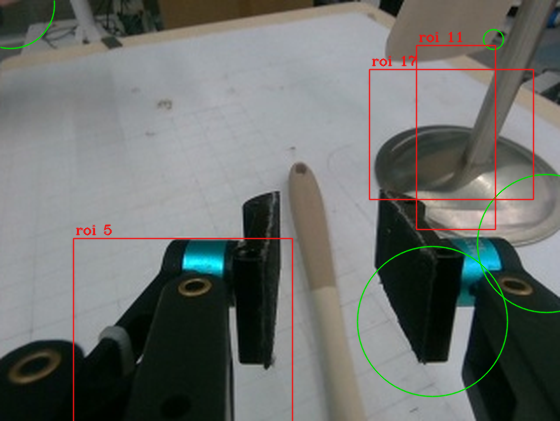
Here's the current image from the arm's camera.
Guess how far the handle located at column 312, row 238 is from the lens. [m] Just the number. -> 0.239
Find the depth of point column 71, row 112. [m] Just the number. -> 0.395
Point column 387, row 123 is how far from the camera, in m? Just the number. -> 0.363
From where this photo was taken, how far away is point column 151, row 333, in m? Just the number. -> 0.057
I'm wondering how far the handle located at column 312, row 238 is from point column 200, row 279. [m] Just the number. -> 0.172
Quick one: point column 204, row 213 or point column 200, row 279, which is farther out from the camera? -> point column 204, row 213
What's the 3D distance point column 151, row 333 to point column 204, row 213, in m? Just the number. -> 0.229
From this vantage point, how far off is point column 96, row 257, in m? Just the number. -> 0.256
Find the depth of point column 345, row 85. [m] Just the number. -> 0.423
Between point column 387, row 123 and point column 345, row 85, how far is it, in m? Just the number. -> 0.087
